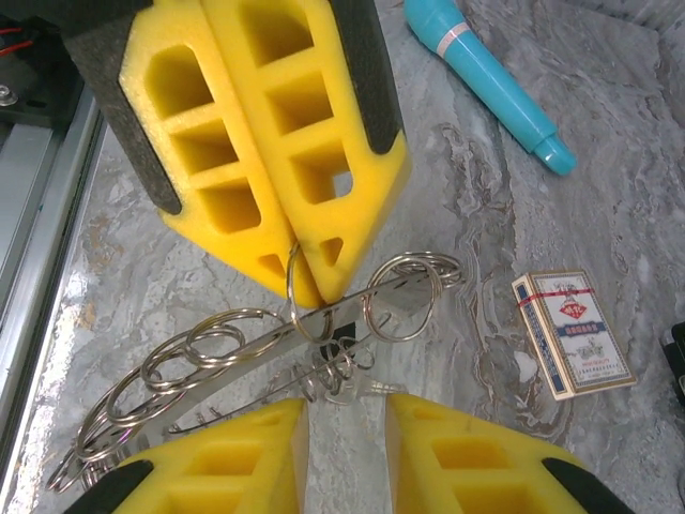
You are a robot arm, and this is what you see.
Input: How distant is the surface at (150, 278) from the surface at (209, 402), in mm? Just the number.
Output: 80
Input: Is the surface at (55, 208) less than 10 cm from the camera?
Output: no
